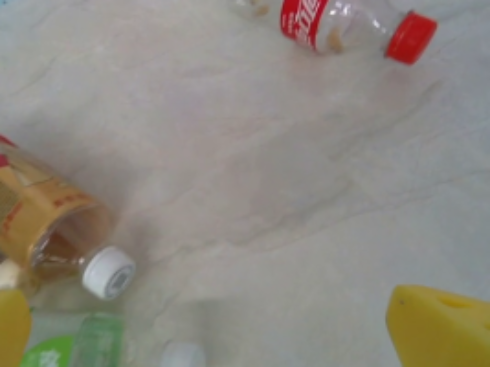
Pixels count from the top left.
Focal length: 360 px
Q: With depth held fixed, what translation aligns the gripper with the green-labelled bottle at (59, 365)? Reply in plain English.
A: 7.7 centimeters left and 10.4 centimeters down in the gripper's own frame.
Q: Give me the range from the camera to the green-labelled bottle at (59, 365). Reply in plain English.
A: It's about 19.0 centimeters away.
